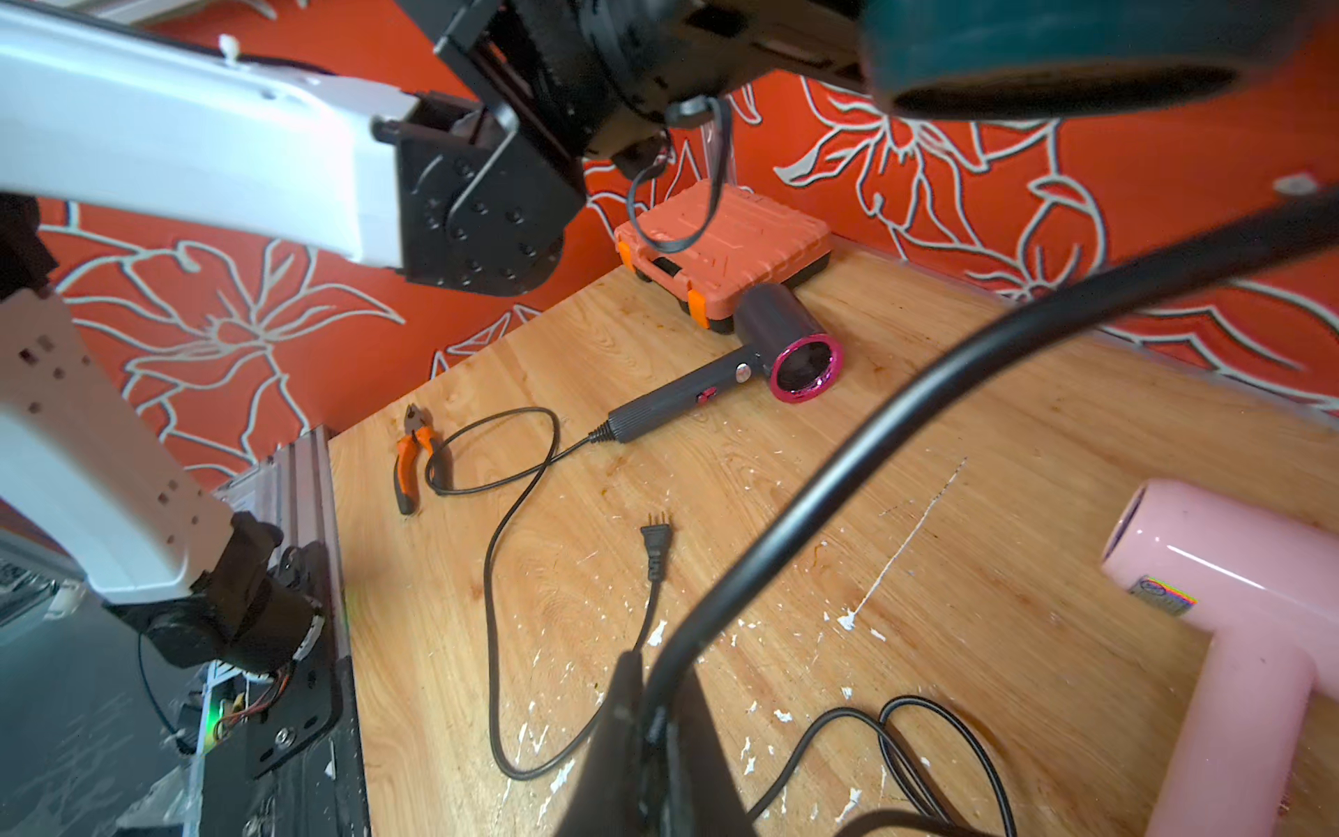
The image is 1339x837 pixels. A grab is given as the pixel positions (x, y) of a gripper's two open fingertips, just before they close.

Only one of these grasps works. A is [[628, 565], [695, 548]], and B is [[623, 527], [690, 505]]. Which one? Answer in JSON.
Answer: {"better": "A", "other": "misses"}

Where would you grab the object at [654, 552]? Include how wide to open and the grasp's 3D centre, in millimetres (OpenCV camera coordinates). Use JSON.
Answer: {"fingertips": [[637, 559], [686, 541]], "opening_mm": 45, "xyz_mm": [6, 115, 406]}

